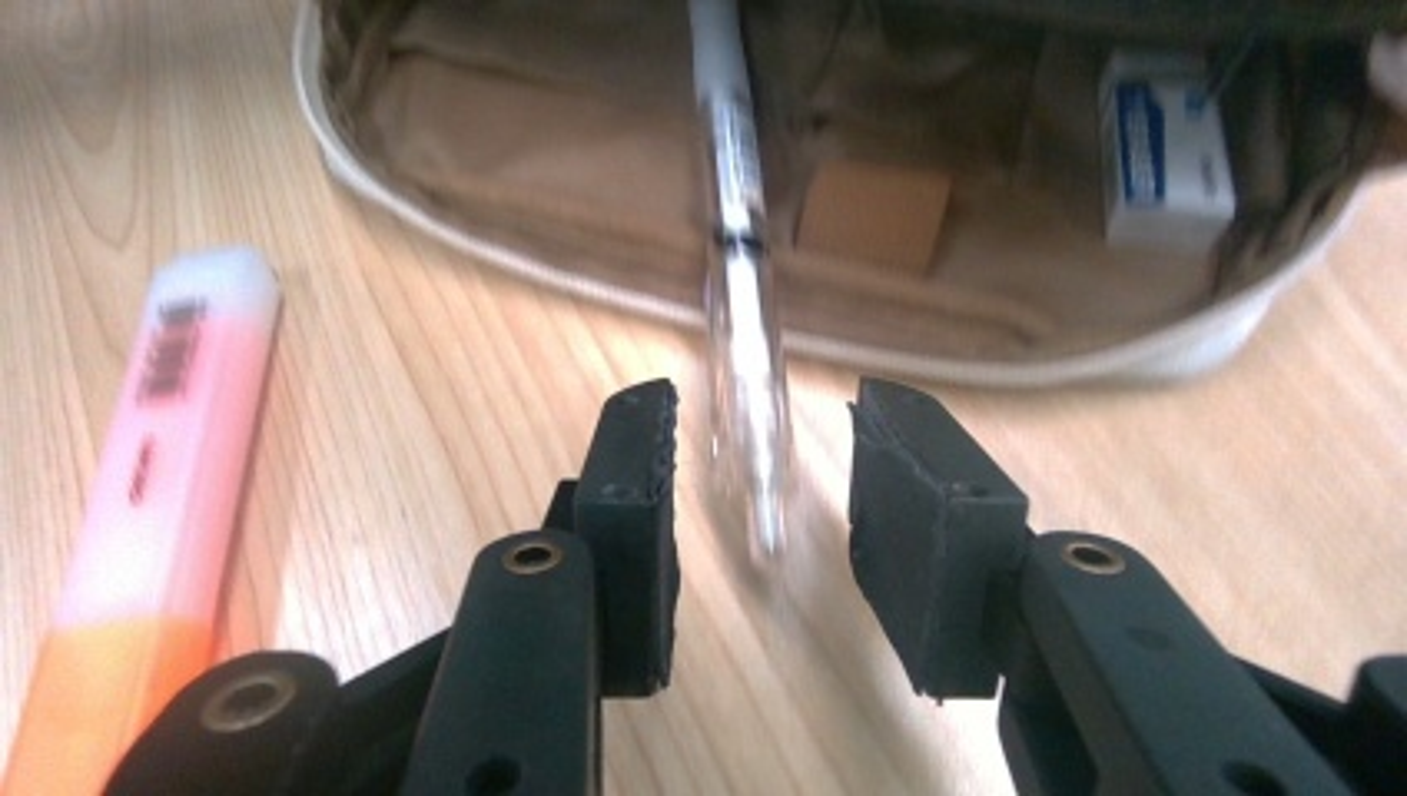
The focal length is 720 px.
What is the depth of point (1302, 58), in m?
0.134
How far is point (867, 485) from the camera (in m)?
0.091
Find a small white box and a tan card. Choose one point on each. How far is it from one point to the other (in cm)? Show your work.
Small white box: pixel (1166, 147), depth ~ 13.5 cm
Tan card: pixel (871, 210), depth ~ 14.3 cm
Offset across the image ~ 5.5 cm
Depth offset = 14.3 - 13.5 = 0.8 cm
Total distance = sqrt(offset across the image**2 + depth offset**2) = sqrt(5.5**2 + 0.8**2) = 5.6 cm
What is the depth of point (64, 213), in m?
0.187
